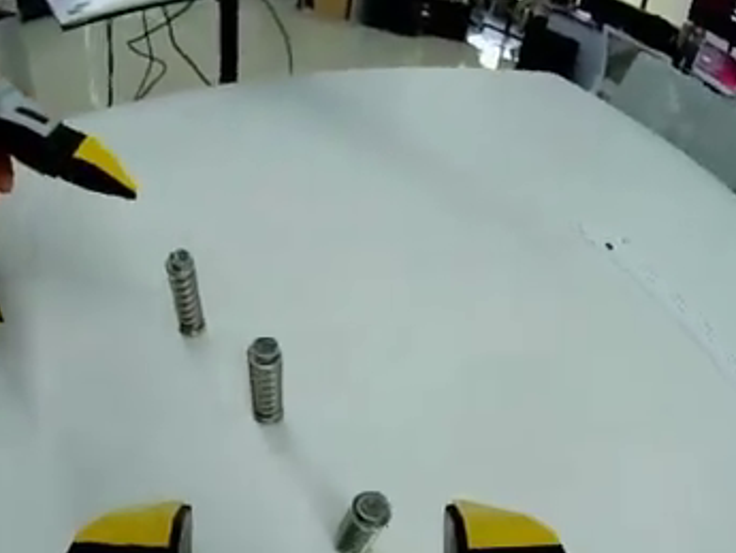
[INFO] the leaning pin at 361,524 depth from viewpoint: 14.9 centimeters
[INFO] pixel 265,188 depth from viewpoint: 39.0 centimeters
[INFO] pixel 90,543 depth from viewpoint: 6.9 centimeters
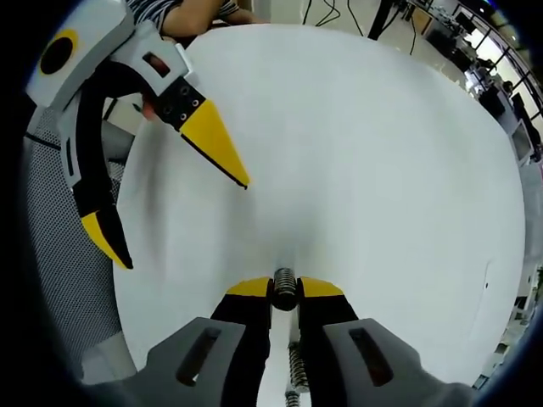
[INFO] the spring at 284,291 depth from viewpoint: 9.5 centimeters
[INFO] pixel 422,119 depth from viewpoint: 17.3 centimeters
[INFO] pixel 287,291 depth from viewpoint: 9.5 centimeters
